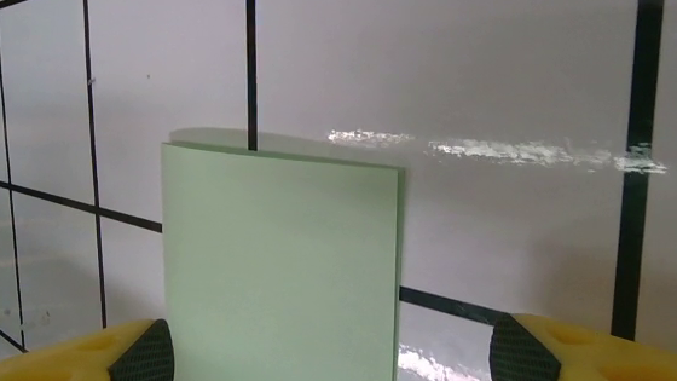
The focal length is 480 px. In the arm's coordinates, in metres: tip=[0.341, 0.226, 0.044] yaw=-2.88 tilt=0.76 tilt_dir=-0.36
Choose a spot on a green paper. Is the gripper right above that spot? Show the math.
Green paper: at (282, 242)
Where the gripper would land: (411, 297)
Gap right in the image ≈ -0.042 m
Gap up in the image ≈ 0.009 m
Image right, in the arm's axes = (cos(yaw), sin(yaw)) = (cos(-2.88), sin(-2.88)) = (-0.966, -0.259)
Image up, in the arm's axes = (-sin(yaw), cos(yaw)) = (0.259, -0.966)
Move = gap right * image right + gap up * image up = -0.042 * (-0.966, -0.259) + 0.009 * (0.259, -0.966) = (0.043, 0.002) m
Target = tip + move = (0.341, 0.226) + (0.043, 0.002) = (0.384, 0.228) m
Distance to move = sqrt(0.043^2 + 0.002^2) = 0.043 m
Lined up (within 0.02 m)? 0.043 >= 0.02, so no
